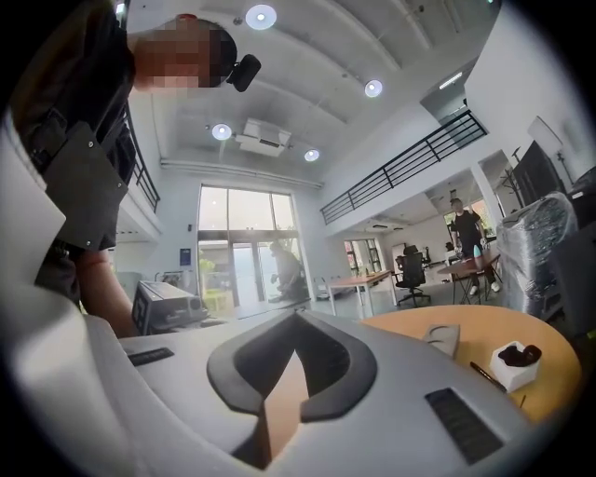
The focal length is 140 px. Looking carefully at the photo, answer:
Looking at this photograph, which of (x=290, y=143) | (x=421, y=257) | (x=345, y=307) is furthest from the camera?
(x=290, y=143)

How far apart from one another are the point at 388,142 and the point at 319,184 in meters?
3.990

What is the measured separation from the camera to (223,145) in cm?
434.2

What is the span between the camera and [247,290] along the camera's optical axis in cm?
481.9

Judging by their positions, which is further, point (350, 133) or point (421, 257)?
point (350, 133)

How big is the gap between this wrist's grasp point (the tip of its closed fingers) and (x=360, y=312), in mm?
3921

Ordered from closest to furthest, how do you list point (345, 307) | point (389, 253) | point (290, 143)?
1. point (345, 307)
2. point (290, 143)
3. point (389, 253)

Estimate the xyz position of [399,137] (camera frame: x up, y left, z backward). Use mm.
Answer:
(3660, -3722, -3805)

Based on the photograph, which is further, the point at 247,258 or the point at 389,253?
the point at 389,253

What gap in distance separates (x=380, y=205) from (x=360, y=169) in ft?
6.194

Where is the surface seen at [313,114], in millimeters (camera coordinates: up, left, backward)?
(4851, -644, -4452)

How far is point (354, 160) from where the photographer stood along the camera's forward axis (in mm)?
5600

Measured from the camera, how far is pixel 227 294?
173.28 inches

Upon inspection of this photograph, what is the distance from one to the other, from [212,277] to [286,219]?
3.974 metres

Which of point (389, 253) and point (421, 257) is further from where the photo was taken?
point (389, 253)

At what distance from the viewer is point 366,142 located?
16.299ft

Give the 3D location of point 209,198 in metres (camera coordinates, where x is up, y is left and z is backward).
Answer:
(1.542, 3.489, -4.957)

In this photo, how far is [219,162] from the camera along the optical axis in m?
4.838

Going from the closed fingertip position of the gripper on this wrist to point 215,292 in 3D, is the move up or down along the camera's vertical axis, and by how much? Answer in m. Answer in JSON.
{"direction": "down", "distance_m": 1.799}

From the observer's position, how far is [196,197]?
14.661 feet

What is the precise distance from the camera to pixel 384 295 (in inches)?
157.95

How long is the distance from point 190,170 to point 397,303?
7.980 metres

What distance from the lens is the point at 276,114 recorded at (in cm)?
421.1

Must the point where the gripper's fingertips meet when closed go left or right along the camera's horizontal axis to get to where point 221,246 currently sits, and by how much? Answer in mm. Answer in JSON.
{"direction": "left", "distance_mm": 2768}

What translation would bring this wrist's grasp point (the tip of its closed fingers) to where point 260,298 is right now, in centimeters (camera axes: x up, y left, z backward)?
(-223.6, 136.9, -484.6)

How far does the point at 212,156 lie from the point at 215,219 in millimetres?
2646

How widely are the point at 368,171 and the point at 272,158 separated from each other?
14.619 feet
